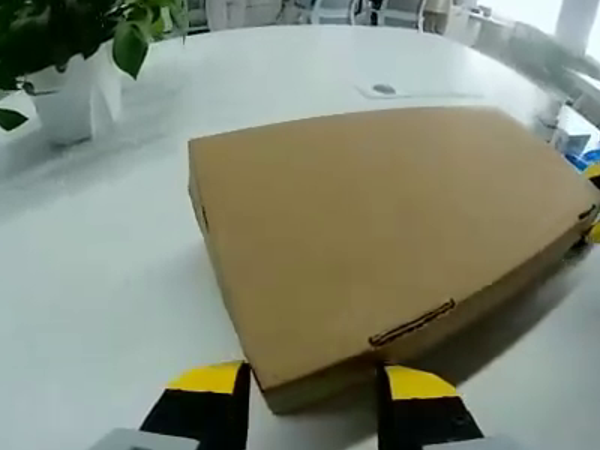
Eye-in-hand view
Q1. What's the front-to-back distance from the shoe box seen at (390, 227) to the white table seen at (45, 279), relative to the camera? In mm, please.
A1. 74 millimeters

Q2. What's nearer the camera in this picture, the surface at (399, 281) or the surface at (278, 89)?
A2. the surface at (399, 281)

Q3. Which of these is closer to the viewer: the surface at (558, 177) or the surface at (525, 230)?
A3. the surface at (525, 230)

